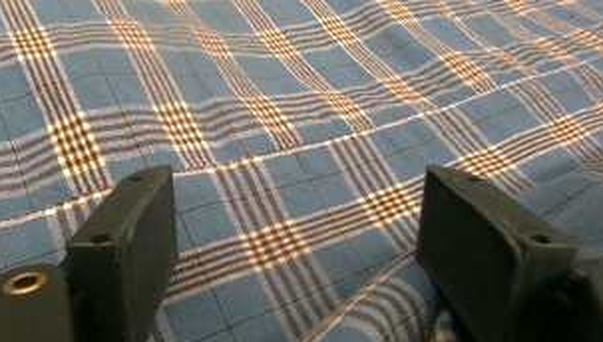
<question>Tell me the distance between the spot at pixel (283, 156) and the spot at pixel (10, 58).
A: 9.2 cm
B: 18.9 cm
C: 38.7 cm</question>
<answer>A: 9.2 cm</answer>
<question>From this vantage point, how far off is the plaid cloth seen at (233, 84)?
A: 63.9 cm
B: 31.6 cm
C: 15.7 cm
D: 7.8 cm</question>
<answer>C: 15.7 cm</answer>
<question>Give me the range from the camera to the spot at pixel (120, 64).
A: 13.7 cm
B: 21.5 cm
C: 52.9 cm
D: 33.7 cm</question>
<answer>A: 13.7 cm</answer>
<question>Let me know the depth of the spot at pixel (114, 341).
A: 2.8 cm
B: 1.8 cm
C: 4.3 cm
D: 6.6 cm</question>
<answer>D: 6.6 cm</answer>
<question>Range to the spot at pixel (257, 301)?
A: 1.5 cm
B: 2.9 cm
C: 11.2 cm
D: 5.7 cm</question>
<answer>C: 11.2 cm</answer>
<question>Estimate how far from the lens the spot at pixel (162, 168) is.
A: 17.0 cm
B: 9.2 cm</question>
<answer>B: 9.2 cm</answer>
<question>Is distance camera to the spot at pixel (283, 156) smaller than 20 cm?
A: Yes
B: No</question>
<answer>A: Yes</answer>
<question>Range to the spot at pixel (10, 58)?
A: 12.7 cm
B: 6.3 cm</question>
<answer>A: 12.7 cm</answer>
